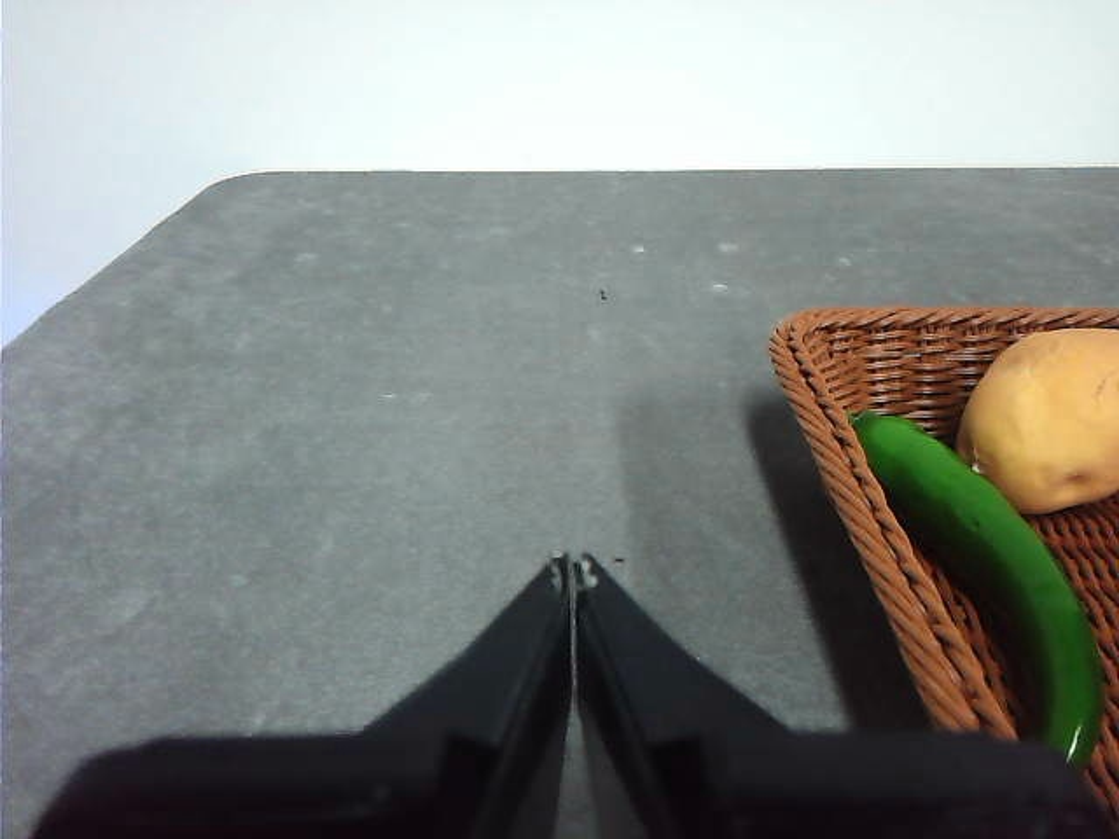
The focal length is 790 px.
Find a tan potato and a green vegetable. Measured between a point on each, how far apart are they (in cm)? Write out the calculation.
Tan potato: pixel (1039, 427), depth ~ 27.9 cm
Green vegetable: pixel (950, 506), depth ~ 27.1 cm
Gap across the image ~ 4.4 cm
Depth gap = 27.9 - 27.1 = 0.8 cm
Total distance = sqrt(gap across the image**2 + depth gap**2) = sqrt(4.4**2 + 0.8**2) = 4.5 cm
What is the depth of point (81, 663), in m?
0.263
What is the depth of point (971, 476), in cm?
27.8
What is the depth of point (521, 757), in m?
0.083
